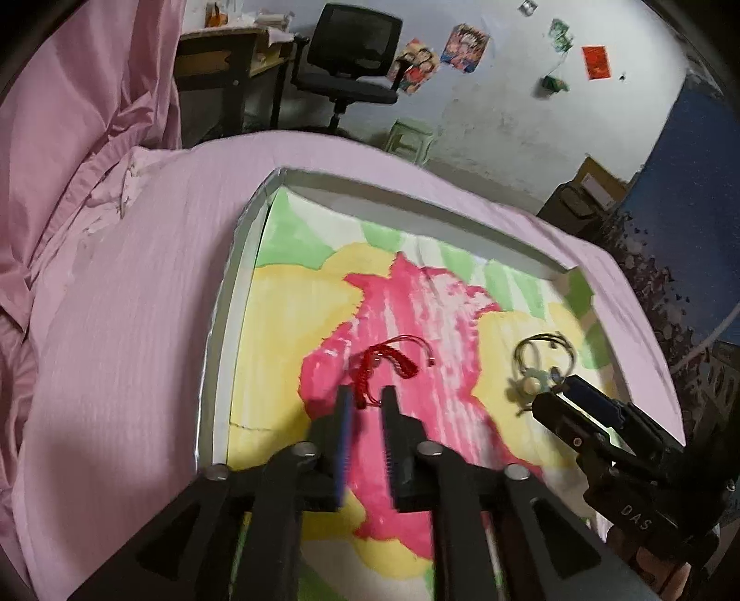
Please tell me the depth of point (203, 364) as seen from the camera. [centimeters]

Approx. 8.8 cm.

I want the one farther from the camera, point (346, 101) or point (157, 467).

Point (346, 101).

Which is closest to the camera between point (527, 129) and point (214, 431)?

Point (214, 431).

